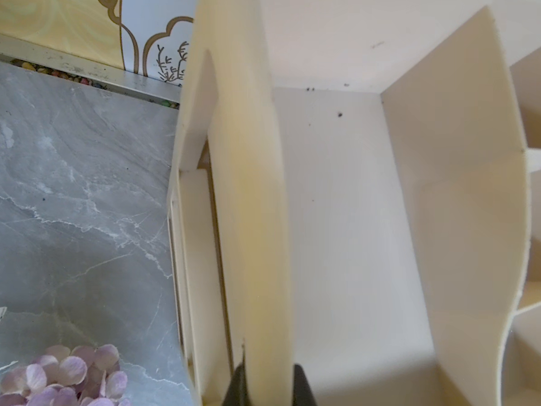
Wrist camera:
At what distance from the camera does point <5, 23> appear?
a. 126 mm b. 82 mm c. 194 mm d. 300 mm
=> d
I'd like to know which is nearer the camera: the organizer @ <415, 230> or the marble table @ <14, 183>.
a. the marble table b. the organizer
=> b
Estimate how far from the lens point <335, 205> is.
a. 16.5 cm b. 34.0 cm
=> a
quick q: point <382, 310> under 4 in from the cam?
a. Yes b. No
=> b
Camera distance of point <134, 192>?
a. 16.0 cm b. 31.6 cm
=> b
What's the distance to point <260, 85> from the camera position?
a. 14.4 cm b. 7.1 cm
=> b
